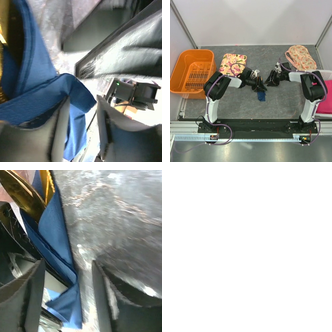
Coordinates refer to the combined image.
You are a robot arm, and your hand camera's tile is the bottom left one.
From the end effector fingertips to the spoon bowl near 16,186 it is 8.5cm.
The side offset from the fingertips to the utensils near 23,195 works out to 4.2cm to the left.
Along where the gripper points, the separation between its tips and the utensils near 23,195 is 5.8cm.
